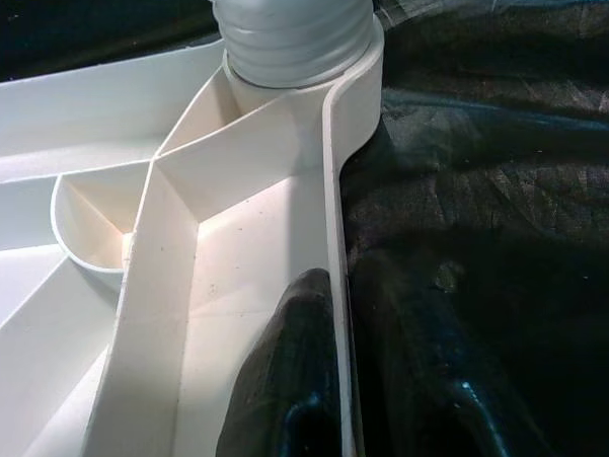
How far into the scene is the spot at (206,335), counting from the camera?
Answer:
4.7 inches
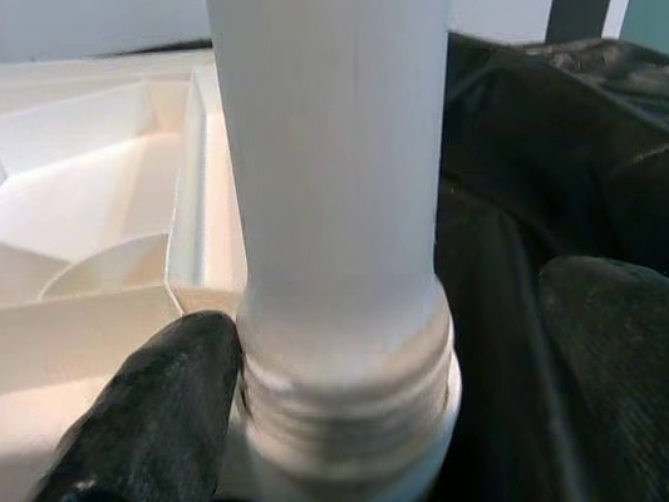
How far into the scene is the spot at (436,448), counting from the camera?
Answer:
3.7 inches
